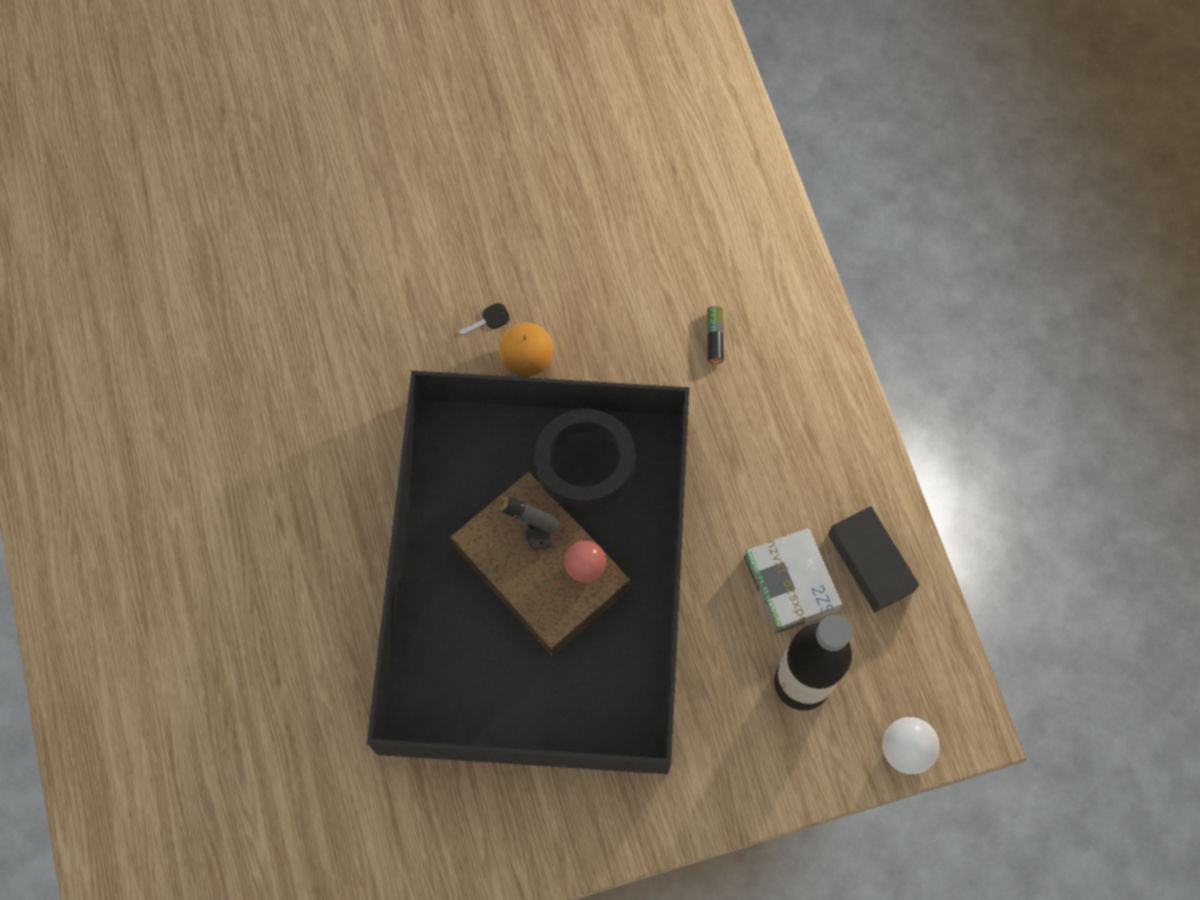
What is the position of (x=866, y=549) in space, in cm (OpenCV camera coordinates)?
(28.3, 10.5, 157.4)

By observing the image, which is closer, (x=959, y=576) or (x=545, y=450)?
(x=545, y=450)

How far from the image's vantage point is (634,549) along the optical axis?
5.264ft

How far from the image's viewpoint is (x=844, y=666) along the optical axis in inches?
55.51

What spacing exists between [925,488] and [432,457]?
44.81 inches

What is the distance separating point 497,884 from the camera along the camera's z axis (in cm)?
148.6

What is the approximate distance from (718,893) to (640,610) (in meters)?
0.876

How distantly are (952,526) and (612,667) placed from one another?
1.095m

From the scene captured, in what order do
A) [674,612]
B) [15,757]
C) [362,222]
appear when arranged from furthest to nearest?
[15,757] → [362,222] → [674,612]

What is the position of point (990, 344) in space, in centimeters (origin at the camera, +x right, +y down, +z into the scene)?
(68.4, -18.5, 260.2)

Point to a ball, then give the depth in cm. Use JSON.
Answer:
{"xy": [585, 561], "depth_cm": 151.5}

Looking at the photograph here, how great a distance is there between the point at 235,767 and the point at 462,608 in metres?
0.283

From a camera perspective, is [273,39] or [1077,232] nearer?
[273,39]

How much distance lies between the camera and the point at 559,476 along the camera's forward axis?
163.4 cm

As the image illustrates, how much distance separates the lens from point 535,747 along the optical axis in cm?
153.0

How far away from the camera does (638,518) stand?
1617 millimetres

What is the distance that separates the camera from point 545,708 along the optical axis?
154.5cm

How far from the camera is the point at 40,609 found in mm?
1584
